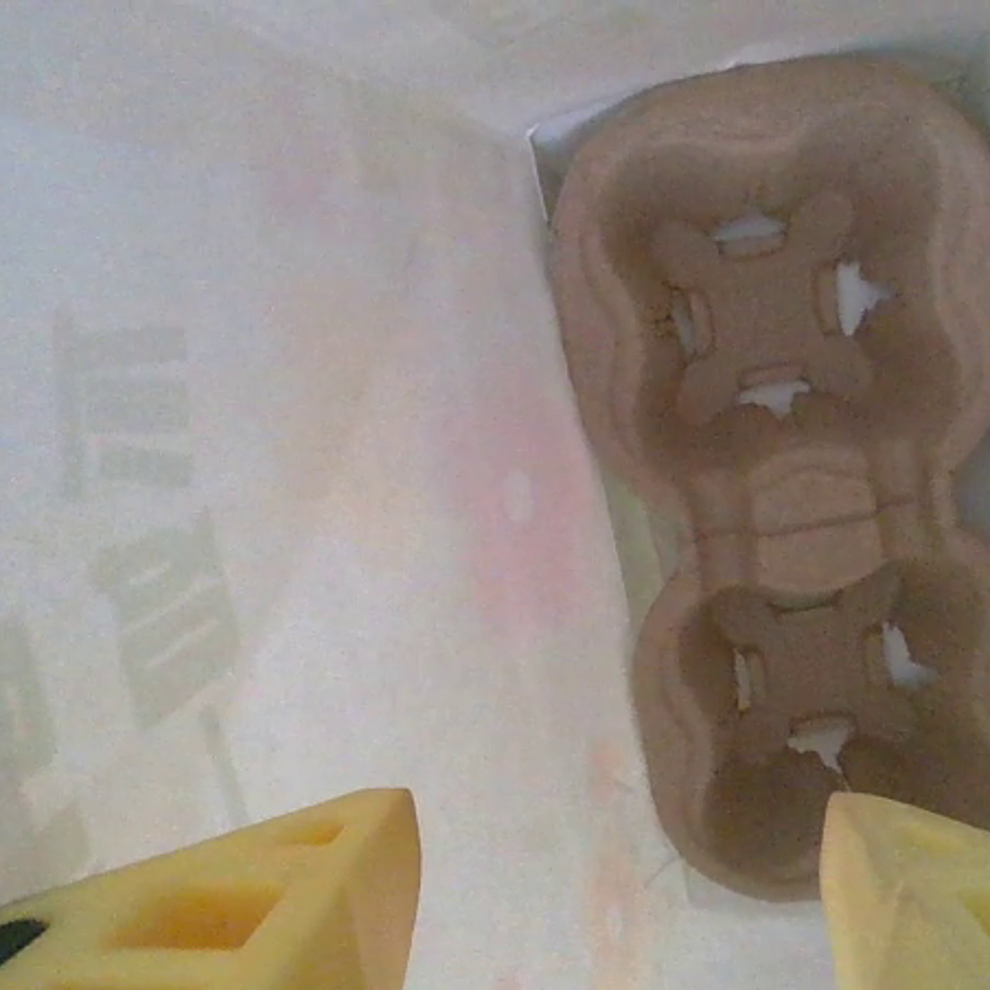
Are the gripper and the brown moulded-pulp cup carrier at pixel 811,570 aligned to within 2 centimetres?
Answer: no
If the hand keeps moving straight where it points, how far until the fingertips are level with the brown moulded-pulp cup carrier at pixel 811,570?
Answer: The brown moulded-pulp cup carrier at pixel 811,570: 12.3 centimetres.
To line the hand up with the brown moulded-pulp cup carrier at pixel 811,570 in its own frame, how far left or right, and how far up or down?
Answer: In the tool frame, pointing the fingers straight at the brown moulded-pulp cup carrier at pixel 811,570 calls for a shift of 4.9 centimetres right and 3.7 centimetres down.
